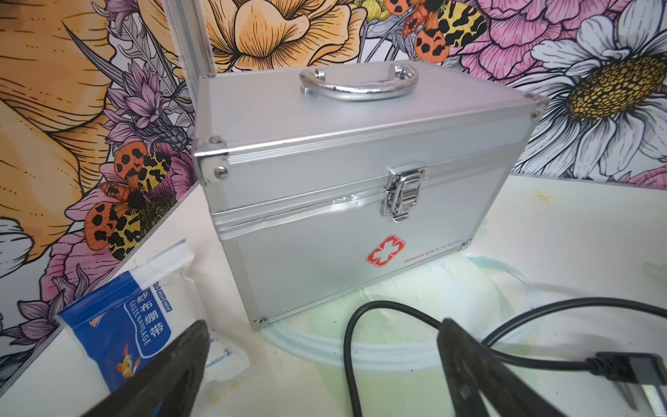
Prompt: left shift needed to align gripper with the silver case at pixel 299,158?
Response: yes

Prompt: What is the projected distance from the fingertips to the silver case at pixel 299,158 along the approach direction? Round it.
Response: 2 inches

